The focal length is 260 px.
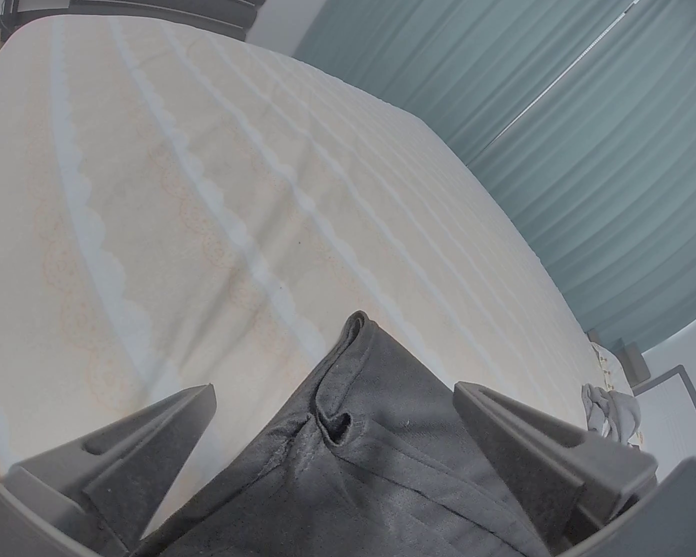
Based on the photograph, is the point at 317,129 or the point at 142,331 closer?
the point at 142,331

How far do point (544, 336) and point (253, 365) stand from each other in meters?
0.571

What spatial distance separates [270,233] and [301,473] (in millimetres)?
141

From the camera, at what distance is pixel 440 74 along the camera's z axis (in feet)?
4.151

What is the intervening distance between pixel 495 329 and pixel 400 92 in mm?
1703

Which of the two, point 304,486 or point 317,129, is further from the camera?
point 317,129

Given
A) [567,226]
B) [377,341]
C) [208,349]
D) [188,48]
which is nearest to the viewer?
[208,349]

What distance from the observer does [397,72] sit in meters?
1.393

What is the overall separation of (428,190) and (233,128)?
34.1cm

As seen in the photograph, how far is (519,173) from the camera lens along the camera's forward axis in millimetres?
1253

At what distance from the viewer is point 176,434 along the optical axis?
0.211 feet

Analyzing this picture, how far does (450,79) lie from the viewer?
124.7 centimetres

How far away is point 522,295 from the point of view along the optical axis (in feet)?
1.603

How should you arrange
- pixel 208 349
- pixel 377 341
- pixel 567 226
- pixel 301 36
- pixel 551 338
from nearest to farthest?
pixel 208 349
pixel 377 341
pixel 551 338
pixel 567 226
pixel 301 36

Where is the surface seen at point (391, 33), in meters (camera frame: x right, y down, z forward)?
(0.314, -1.635, 1.295)

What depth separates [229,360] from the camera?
11.3 centimetres

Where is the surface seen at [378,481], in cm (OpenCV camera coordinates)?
(1.7, 10.5, 11.4)

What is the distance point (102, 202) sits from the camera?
10.2 centimetres

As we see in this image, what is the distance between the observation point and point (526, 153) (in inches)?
46.99

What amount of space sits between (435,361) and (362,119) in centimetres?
47.1

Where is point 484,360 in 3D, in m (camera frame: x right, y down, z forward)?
(0.147, 0.089, 0.255)

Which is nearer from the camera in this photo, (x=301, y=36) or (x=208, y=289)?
(x=208, y=289)

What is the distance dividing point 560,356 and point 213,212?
686 millimetres
